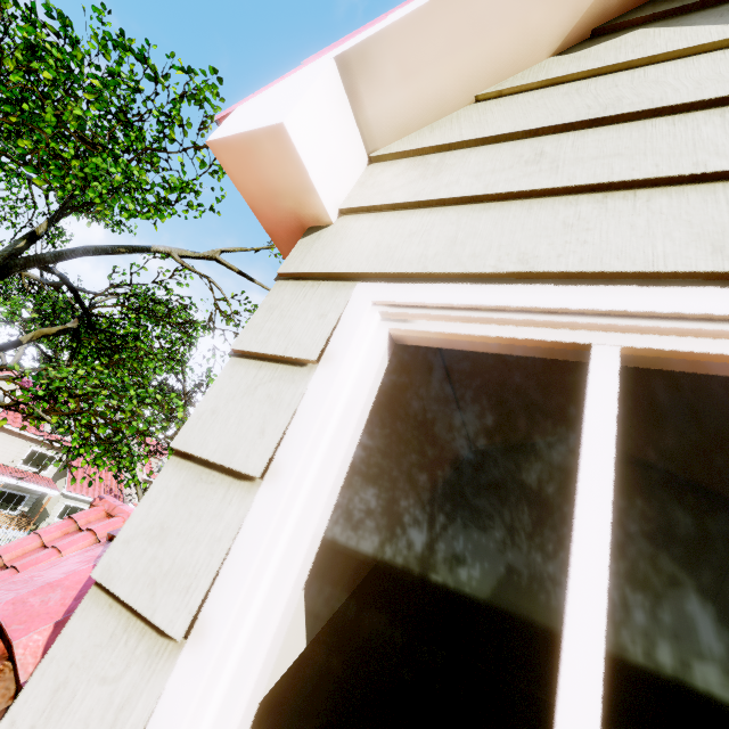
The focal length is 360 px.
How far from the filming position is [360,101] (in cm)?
105

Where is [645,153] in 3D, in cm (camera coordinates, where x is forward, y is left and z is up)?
(75, -58, 44)

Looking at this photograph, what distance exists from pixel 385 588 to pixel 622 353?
3.08 m

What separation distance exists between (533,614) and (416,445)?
18.1ft

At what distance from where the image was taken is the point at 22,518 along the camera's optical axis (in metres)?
24.9

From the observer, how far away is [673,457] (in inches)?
112

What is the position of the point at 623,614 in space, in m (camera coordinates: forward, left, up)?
(4.81, -3.42, -3.30)

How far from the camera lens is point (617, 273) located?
0.62 m

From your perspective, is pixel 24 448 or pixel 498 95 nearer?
pixel 498 95

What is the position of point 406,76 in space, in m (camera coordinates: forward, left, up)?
(1.04, -0.12, 0.82)

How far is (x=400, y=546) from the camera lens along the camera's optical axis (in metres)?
3.24

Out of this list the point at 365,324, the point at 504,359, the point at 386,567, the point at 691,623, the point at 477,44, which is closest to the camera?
the point at 365,324

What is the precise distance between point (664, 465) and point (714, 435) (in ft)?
2.68

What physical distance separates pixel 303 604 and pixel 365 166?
136cm

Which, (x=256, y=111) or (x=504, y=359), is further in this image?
(x=504, y=359)

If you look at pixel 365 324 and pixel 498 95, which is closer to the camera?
pixel 365 324

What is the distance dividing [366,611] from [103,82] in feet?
20.6

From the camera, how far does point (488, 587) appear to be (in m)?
5.79

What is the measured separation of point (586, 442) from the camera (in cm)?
53

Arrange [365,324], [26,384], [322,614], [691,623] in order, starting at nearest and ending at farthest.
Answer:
[365,324], [322,614], [691,623], [26,384]

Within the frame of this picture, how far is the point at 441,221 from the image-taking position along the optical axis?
872 millimetres

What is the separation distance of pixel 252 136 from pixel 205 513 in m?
0.85

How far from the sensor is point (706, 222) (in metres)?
0.62
